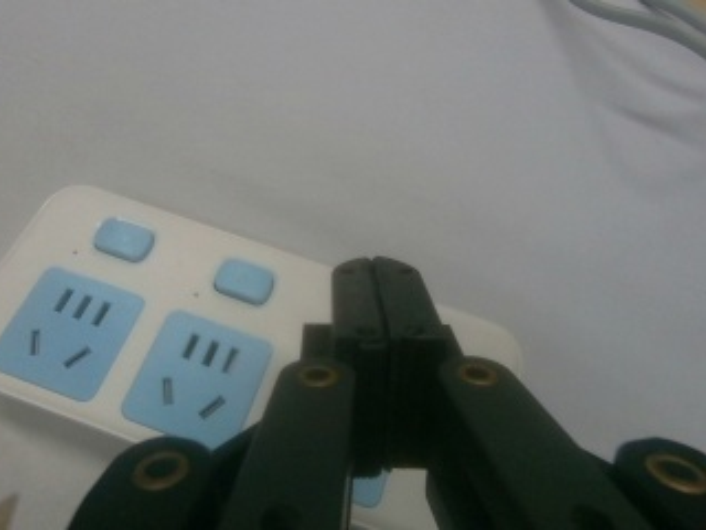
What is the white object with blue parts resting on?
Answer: A pale, flat surface
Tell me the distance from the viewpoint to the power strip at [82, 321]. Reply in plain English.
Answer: Close to 13.9 cm.
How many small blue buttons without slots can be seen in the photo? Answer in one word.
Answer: Two
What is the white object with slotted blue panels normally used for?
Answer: Powering several electrical devices
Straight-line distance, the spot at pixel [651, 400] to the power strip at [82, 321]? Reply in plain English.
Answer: That's roughly 20.5 cm.
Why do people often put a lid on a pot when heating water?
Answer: A lid traps heat, so the water boils sooner.
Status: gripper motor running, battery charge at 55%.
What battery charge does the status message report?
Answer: 55%
